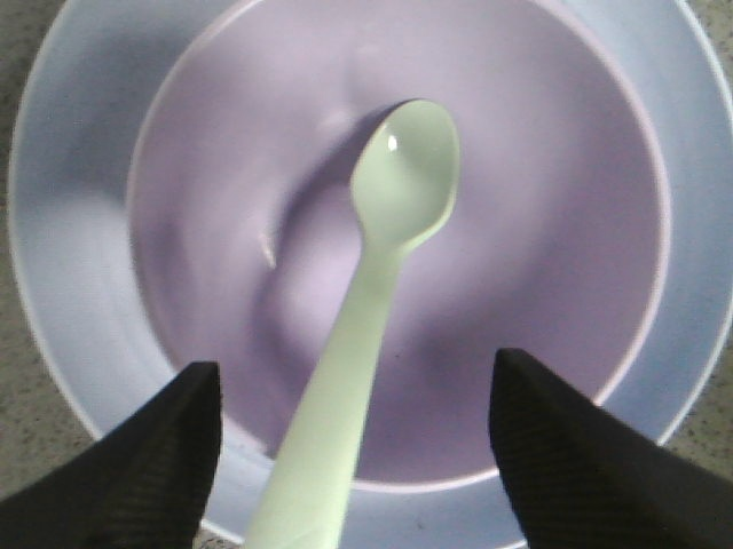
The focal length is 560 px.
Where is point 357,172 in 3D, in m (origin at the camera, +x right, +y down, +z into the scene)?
(0.001, -0.024, 0.175)

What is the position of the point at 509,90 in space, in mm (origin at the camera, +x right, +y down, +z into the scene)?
(45, -47, 166)

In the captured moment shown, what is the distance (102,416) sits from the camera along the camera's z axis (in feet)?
0.583

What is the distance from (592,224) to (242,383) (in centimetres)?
10.6

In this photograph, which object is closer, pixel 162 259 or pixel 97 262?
pixel 162 259

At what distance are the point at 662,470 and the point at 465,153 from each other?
0.127 meters

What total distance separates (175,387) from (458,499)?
129 millimetres

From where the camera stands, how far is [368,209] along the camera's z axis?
0.171m

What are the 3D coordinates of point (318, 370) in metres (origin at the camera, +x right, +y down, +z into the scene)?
(-0.009, 0.031, 0.148)

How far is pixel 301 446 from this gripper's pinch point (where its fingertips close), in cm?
2.8

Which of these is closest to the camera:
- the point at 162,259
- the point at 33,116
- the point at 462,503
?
the point at 162,259

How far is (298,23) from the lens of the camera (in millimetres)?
145

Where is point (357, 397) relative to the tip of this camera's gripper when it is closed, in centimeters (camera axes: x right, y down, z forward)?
(0.1, 0.7, 2.4)

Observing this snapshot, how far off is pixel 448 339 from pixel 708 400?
0.356ft

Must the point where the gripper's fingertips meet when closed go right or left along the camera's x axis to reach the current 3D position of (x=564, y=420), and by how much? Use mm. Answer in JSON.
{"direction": "right", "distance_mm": 32}

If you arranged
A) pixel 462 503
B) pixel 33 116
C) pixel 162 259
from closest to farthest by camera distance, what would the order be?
pixel 162 259
pixel 33 116
pixel 462 503

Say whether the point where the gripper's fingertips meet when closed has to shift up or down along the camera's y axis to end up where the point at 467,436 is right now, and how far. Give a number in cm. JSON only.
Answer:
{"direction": "down", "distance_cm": 2.1}

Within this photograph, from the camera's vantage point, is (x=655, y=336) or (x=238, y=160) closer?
(x=238, y=160)

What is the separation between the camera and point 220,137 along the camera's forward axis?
0.519 feet

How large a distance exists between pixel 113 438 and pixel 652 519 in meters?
0.072

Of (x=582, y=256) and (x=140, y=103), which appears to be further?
(x=140, y=103)

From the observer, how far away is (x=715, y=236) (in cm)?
18.0

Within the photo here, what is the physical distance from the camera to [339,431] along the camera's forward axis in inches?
5.57

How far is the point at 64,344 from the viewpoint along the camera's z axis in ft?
0.579

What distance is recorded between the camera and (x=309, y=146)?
0.184m

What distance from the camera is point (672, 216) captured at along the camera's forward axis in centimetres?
18.6

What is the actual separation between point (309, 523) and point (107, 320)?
9.5cm
